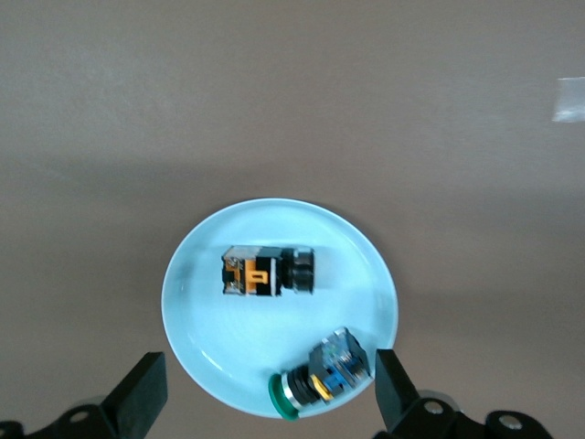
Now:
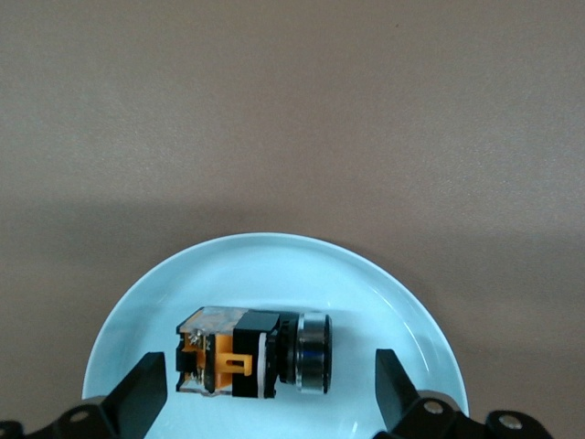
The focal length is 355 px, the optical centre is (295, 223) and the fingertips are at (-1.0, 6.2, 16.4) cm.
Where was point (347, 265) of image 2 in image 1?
[326, 219]
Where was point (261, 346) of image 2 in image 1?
[272, 266]
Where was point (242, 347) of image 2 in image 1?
[261, 267]
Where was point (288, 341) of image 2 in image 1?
[288, 264]
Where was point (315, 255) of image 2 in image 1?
[305, 212]
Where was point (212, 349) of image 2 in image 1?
[243, 269]
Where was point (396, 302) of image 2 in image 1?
[355, 241]
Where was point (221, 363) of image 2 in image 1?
[249, 277]
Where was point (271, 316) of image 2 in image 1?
[277, 250]
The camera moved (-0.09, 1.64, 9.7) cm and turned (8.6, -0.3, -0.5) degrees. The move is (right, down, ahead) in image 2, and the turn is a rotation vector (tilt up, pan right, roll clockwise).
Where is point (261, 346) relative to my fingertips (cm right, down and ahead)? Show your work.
Match in image 1: (272, 266)
Lens distortion: small
With the camera's turn undone = (272, 266) rotated by (-8.6, 0.3, 0.5) degrees = (273, 321)
Shift in y = 321 - 346 = -25 px
Pixels from centre = 321 - 223 = 98 px
Depth = (focal length * move down - pixels from centre * move ahead) / shift = (355 * 1.64 - 98 * 9.7) / (-25) = (582.2 - 950.6) / (-25) = -368.4 / (-25) = 14.7 cm
Right of the camera = (x - centre x) * depth / focal length = (261 - 295) * 14.7 / 355 = -1.4 cm
Down from the camera = (y - centre y) * depth / focal length = (346 - 223) * 14.7 / 355 = 5.1 cm
Offset = (right, down, depth) - fingertips = (-1.4, 5.1, 14.7) - (-1.0, 6.2, 16.4) = (-0.4, -1.1, -1.7) cm
Between the fingers? maybe
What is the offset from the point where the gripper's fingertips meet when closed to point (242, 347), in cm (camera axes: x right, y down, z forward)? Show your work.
Match in image 1: (261, 267)
Lens distortion: small
With the camera's turn undone = (261, 267) rotated by (-8.6, 0.3, 0.5) degrees = (261, 322)
Shift in y = 322 - 347 = -25 px
Pixels from centre = 322 - 223 = 99 px
Depth = (focal length * move down - pixels from centre * move ahead) / shift = (355 * 1.64 - 99 * 9.7) / (-25) = (582.2 - 960.3) / (-25) = -378.1 / (-25) = 15.1 cm
Right of the camera = (x - centre x) * depth / focal length = (242 - 295) * 15.1 / 355 = -2.3 cm
Down from the camera = (y - centre y) * depth / focal length = (347 - 223) * 15.1 / 355 = 5.3 cm
Offset = (right, down, depth) - fingertips = (-2.3, 5.3, 15.1) - (-1.0, 6.2, 16.4) = (-1.3, -0.9, -1.3) cm
Between the fingers? maybe
